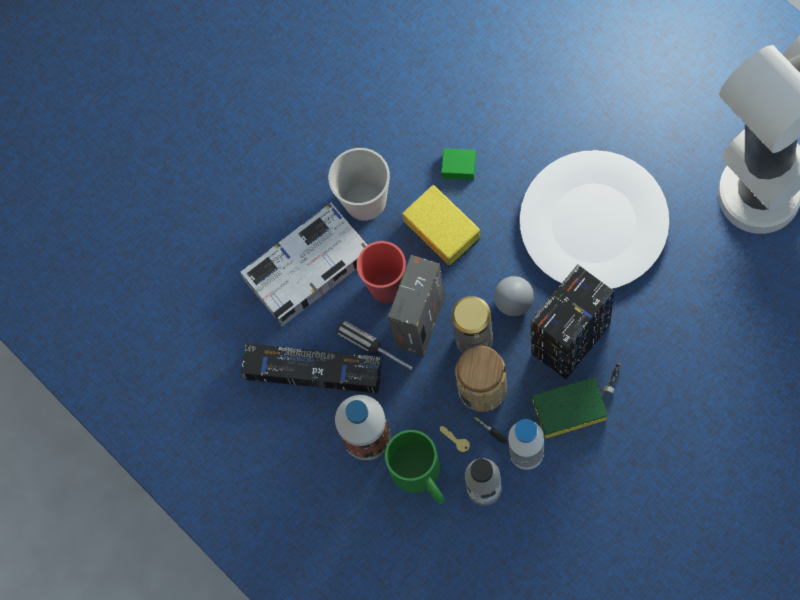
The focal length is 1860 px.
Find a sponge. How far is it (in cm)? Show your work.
Location: (569, 407)
Edge pixels: (538, 417), (601, 397)
Apparent span = √((601 - 538)² + (417 - 397)²) = 66 px
True span ≈ 9.2 cm
Distance from the camera = focal length · true span / apparent span = 1860 · 9.2 / 66 = 259.3 cm
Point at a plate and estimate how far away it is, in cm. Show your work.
Location: (594, 217)
Edge pixels: (521, 210), (668, 225)
Apparent span = √((668 - 521)² + (225 - 210)²) = 148 px
True span ≈ 21.1 cm
Distance from the camera = focal length · true span / apparent span = 1860 · 21.1 / 148 = 265.2 cm
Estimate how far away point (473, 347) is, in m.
2.535
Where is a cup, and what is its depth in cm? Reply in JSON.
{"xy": [381, 269], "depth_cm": 267.9}
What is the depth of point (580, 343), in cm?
253.4
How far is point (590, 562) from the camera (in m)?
2.551
